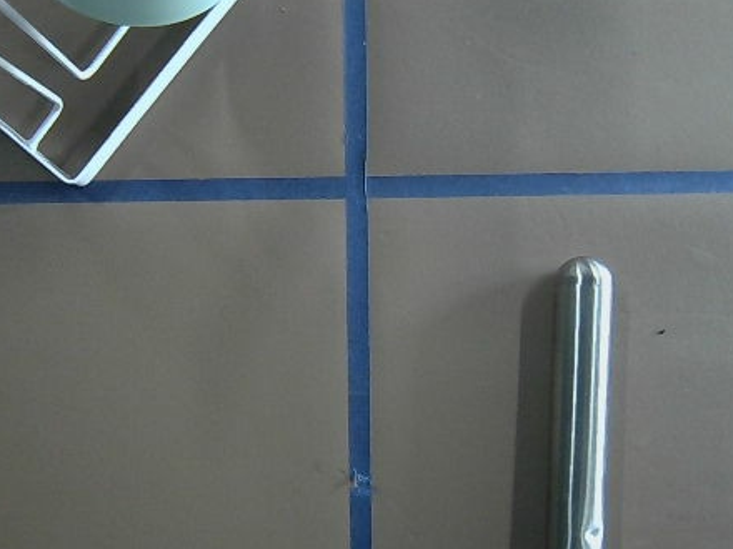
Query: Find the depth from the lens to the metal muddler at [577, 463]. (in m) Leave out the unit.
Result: 0.341
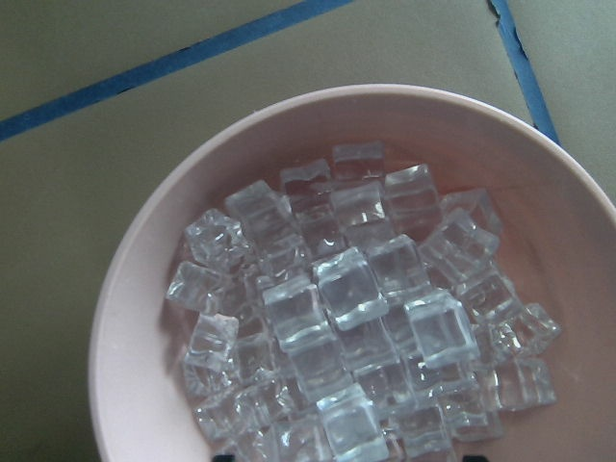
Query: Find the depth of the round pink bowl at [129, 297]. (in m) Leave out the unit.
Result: 0.166
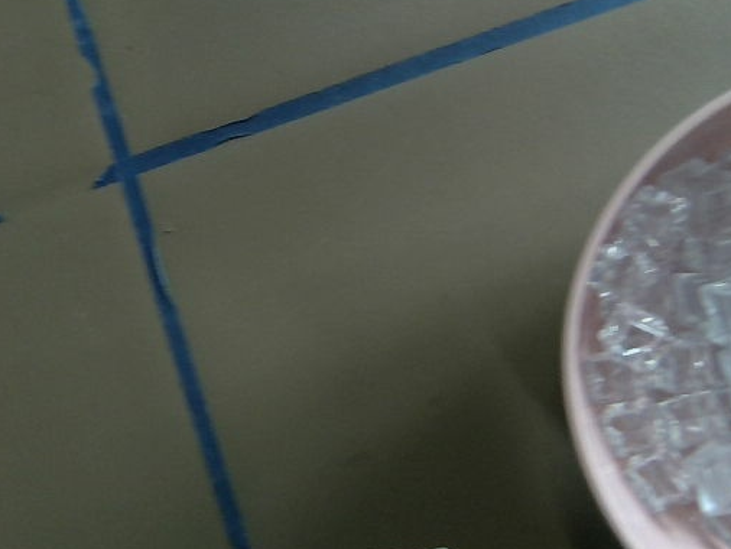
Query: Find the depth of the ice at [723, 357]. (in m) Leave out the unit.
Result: 0.258
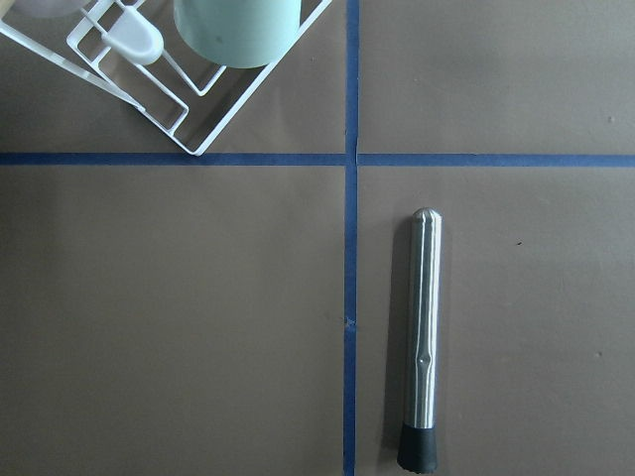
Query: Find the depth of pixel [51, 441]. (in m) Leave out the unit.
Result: 0.379
